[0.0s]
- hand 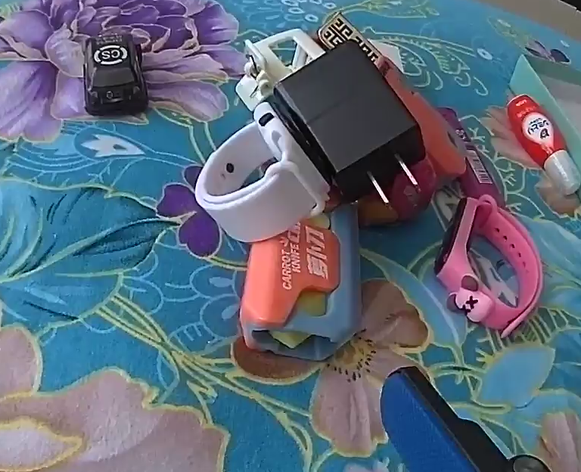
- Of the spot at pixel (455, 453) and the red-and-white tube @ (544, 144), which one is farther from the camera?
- The red-and-white tube @ (544, 144)
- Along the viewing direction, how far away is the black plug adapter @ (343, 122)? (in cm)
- 16.8 centimeters
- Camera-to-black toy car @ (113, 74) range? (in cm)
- 20.8 centimeters
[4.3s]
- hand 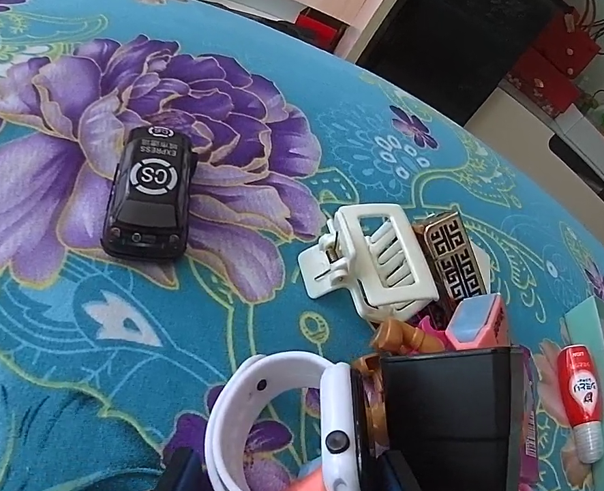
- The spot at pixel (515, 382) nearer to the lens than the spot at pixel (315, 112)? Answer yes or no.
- Yes
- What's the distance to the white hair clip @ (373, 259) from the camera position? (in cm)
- 17.7 centimeters
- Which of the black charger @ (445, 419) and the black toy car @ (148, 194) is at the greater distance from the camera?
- The black toy car
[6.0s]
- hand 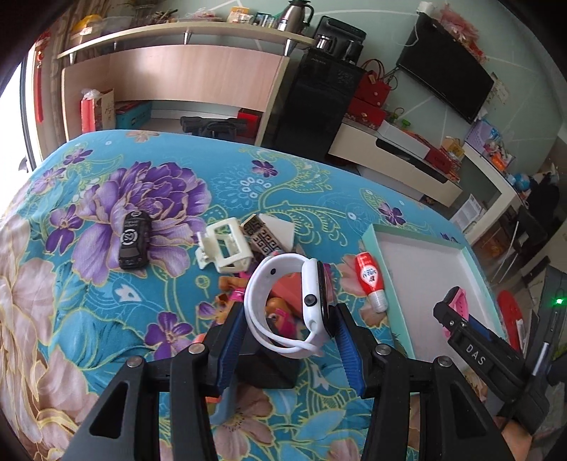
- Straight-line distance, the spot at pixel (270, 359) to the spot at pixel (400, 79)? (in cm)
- 182.0 centimeters
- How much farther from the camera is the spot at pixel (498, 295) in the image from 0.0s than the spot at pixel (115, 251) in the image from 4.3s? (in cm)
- 5.0 centimeters
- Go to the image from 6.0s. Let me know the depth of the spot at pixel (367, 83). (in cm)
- 103.0 centimeters
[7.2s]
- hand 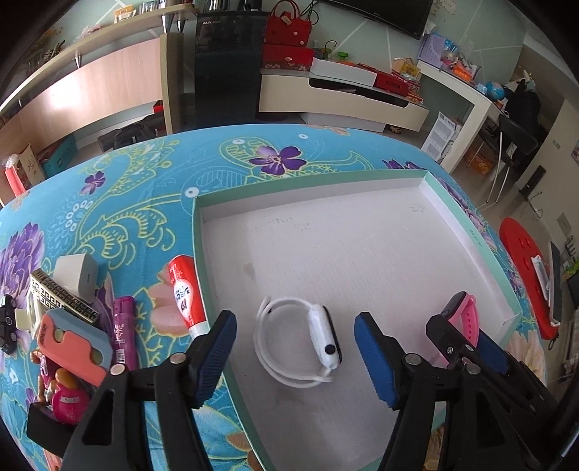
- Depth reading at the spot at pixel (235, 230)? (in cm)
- 18.7 centimeters
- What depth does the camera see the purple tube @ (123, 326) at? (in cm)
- 12.0 centimeters
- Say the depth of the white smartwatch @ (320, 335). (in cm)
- 12.1 centimeters
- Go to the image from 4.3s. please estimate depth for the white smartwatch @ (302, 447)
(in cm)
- 12.9 centimeters
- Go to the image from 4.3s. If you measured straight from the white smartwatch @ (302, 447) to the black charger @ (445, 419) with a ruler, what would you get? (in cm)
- 5.4 centimeters
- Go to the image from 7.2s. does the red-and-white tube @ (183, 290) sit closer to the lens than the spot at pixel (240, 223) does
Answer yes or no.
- Yes
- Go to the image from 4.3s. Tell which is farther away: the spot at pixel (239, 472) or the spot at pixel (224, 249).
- The spot at pixel (224, 249)
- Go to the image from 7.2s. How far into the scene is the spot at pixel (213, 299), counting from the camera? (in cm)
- 14.7 centimeters
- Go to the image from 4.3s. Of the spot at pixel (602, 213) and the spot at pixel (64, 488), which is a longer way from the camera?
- The spot at pixel (602, 213)
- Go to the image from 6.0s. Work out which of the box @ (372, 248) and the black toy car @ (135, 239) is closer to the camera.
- The black toy car
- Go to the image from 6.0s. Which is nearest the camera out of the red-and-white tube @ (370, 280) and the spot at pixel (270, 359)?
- The spot at pixel (270, 359)
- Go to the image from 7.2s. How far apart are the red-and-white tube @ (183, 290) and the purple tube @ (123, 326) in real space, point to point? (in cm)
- 5.9 centimeters
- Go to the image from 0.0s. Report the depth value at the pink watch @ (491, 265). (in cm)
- 20.5 centimeters
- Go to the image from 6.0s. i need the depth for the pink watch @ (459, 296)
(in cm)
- 19.4 centimeters
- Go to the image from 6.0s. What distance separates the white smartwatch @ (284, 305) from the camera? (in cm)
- 18.0 centimeters
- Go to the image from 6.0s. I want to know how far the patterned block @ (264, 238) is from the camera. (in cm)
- 20.8 centimeters
